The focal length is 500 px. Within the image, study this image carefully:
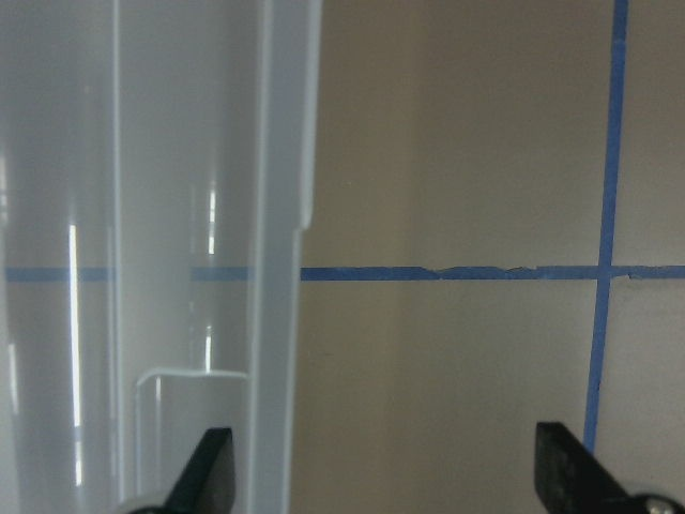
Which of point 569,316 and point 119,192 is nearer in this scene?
point 119,192

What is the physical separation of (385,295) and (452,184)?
3.62 inches

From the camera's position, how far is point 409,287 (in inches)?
14.29

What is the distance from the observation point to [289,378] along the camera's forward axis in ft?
1.211

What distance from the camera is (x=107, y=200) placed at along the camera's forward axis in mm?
341

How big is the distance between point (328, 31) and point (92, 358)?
0.281 meters

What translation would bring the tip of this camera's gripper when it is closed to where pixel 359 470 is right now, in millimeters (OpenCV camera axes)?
(-1, 107, 224)

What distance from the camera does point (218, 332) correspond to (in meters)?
0.360

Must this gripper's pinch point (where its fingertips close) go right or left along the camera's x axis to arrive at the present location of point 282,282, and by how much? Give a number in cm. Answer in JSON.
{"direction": "left", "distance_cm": 5.7}

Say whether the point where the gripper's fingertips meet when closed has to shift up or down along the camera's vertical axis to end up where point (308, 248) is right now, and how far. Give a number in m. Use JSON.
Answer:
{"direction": "up", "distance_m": 0.063}

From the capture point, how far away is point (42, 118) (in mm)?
329

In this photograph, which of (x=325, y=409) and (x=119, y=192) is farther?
(x=325, y=409)

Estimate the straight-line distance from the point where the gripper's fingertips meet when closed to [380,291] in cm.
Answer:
20.5

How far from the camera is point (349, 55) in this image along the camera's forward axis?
334 mm

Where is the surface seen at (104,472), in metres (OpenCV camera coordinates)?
(-0.180, 0.162, 0.372)

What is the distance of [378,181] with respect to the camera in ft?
1.146

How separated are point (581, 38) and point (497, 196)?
121mm

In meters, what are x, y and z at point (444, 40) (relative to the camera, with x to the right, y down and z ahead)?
(0.068, -0.147, 0.336)

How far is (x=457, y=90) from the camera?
342mm

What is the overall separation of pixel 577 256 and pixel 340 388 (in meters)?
0.200

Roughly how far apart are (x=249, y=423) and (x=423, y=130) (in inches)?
9.78

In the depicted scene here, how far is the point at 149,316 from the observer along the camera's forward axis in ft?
1.165

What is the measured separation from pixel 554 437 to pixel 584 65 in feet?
0.981

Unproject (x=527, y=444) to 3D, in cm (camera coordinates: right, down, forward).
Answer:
(14.3, 14.7, 38.9)
